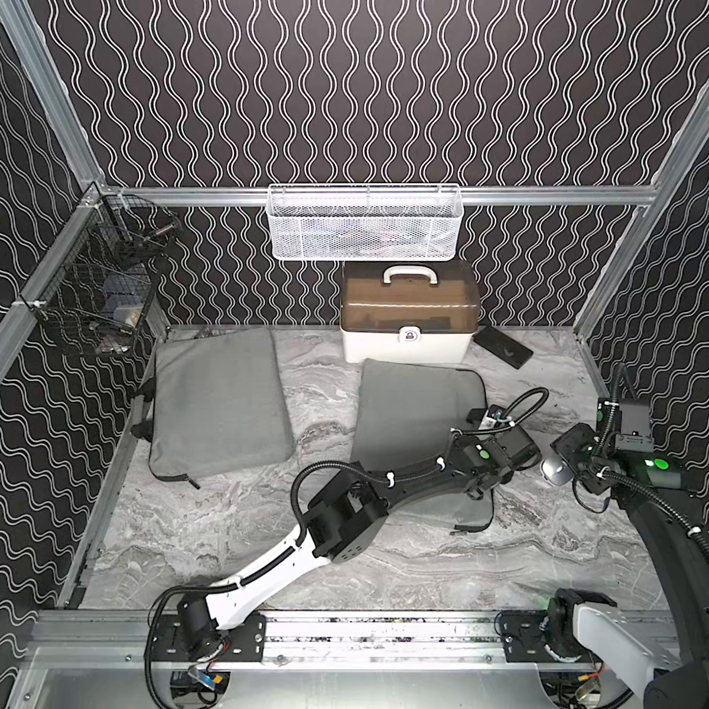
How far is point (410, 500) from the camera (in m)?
0.64
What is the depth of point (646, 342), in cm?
100.8
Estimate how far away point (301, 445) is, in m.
1.00
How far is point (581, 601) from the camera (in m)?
0.66
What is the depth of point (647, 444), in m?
0.59
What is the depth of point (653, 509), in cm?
50.3
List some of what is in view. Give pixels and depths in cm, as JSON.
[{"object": "brown lid storage box", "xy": [408, 312], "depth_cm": 112.9}, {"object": "black flat pouch", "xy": [505, 349], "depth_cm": 115.5}]
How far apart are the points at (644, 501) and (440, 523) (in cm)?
41.6
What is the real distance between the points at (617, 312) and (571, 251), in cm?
20.6
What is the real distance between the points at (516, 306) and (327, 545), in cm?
88.6
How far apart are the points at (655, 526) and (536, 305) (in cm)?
82.6
